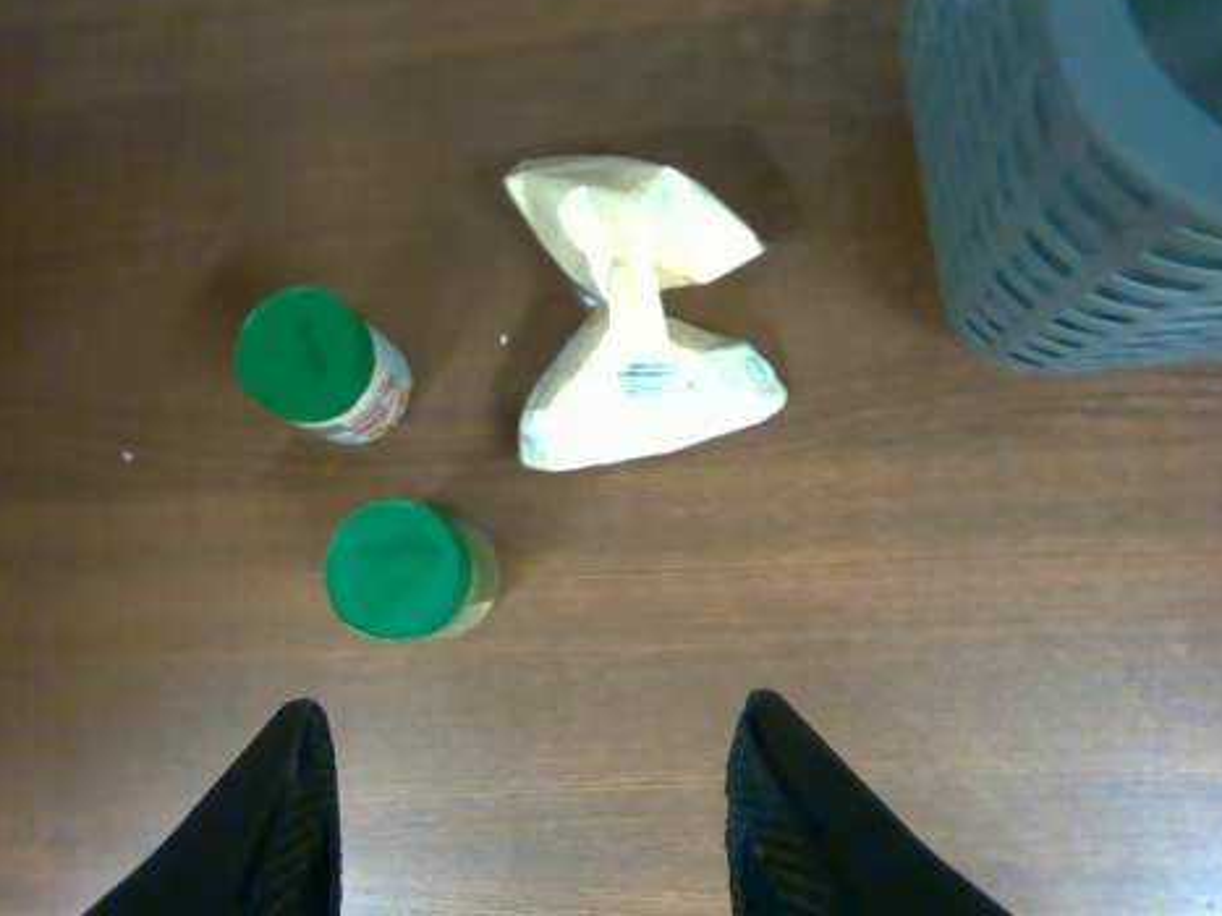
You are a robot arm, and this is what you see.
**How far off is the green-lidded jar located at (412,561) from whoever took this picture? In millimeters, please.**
393

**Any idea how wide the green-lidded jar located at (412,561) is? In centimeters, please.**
8.8

